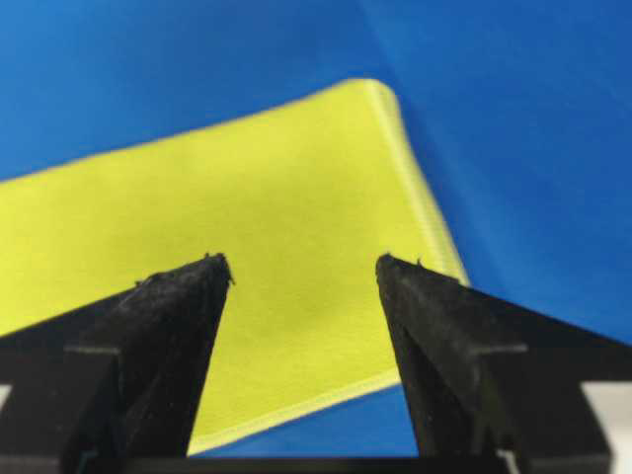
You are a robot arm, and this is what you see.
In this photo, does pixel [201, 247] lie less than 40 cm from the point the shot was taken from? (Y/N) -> Y
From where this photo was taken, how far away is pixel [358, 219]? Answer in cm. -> approx. 31.2 cm
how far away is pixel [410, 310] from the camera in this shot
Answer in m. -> approx. 0.127 m
